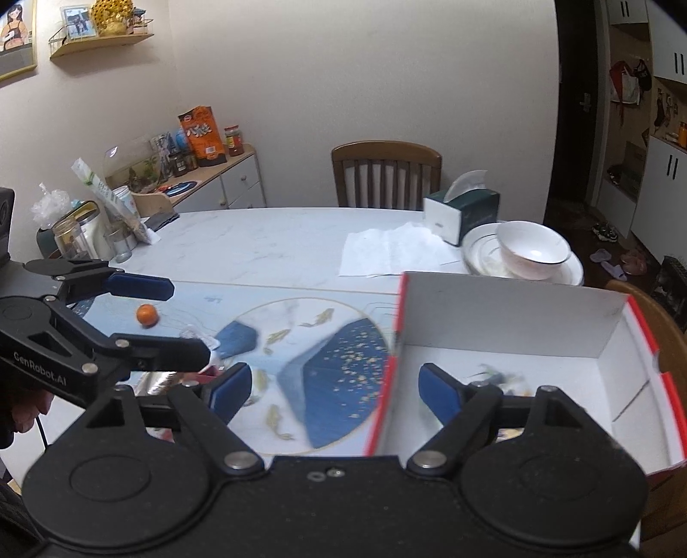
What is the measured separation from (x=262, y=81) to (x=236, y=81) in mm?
128

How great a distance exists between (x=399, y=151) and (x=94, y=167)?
1.143 metres

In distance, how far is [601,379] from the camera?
0.945 feet

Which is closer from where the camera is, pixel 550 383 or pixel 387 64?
pixel 550 383

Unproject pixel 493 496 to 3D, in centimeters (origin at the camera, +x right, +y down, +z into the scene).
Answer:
(2.6, 3.4, 4.1)

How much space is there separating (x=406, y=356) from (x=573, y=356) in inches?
8.88

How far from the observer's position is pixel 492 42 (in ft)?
2.647

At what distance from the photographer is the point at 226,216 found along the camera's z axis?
0.768m

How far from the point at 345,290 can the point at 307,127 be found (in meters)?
1.008

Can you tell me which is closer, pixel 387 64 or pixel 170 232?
pixel 170 232

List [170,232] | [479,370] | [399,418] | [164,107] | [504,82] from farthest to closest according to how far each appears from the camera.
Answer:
[164,107]
[504,82]
[170,232]
[479,370]
[399,418]

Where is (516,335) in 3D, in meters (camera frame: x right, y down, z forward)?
(0.210, 0.048, 0.330)

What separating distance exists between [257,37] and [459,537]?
4.884 feet

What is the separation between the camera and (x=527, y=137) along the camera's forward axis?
1.000 m

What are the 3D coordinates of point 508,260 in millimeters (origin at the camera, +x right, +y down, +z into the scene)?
(235, -45, 394)

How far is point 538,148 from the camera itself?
1.011 metres

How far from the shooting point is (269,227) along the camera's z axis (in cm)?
68.5

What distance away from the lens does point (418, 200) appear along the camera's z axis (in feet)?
4.058

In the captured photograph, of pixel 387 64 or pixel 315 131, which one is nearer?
pixel 387 64

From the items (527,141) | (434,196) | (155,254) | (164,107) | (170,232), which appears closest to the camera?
(434,196)

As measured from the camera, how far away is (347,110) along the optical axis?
113.2 centimetres

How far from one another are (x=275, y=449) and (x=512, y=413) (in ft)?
0.889

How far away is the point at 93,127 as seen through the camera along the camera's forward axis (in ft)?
2.547
